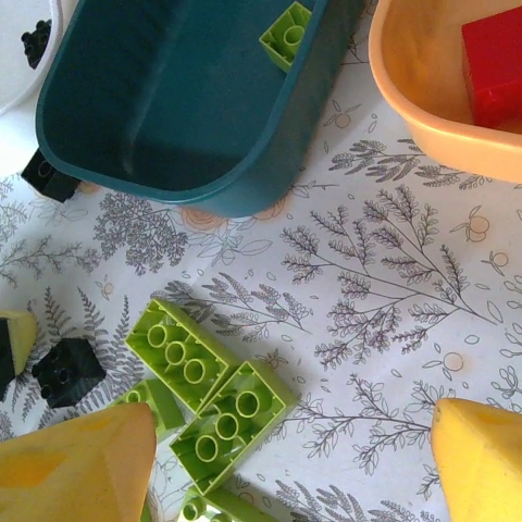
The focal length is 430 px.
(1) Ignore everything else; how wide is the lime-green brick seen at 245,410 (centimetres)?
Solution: ~3.3 centimetres
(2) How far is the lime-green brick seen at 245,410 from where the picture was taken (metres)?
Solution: ~0.214 metres
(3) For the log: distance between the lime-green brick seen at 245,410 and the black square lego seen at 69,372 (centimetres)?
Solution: ~11.8 centimetres
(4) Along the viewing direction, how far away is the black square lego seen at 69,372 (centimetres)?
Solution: ~25.5 centimetres
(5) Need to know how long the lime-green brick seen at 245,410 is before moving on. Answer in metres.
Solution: ~0.066 metres
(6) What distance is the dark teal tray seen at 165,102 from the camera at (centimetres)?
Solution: ~29.9 centimetres
